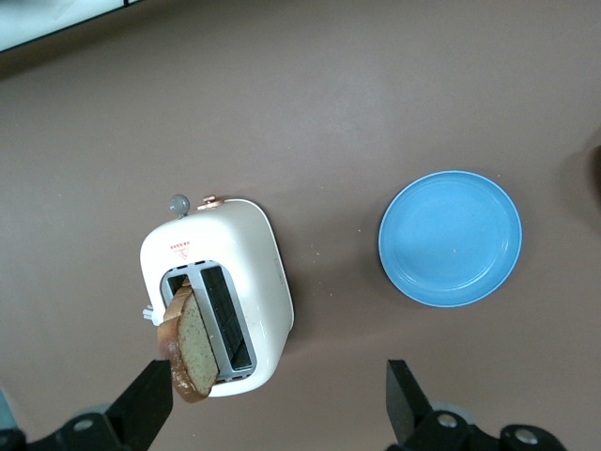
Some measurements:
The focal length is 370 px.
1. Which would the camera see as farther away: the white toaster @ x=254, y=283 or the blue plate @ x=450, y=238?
The blue plate
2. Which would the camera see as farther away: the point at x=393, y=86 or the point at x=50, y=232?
The point at x=50, y=232
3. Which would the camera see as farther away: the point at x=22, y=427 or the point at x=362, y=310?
The point at x=22, y=427
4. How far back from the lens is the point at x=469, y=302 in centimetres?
53.4 centimetres
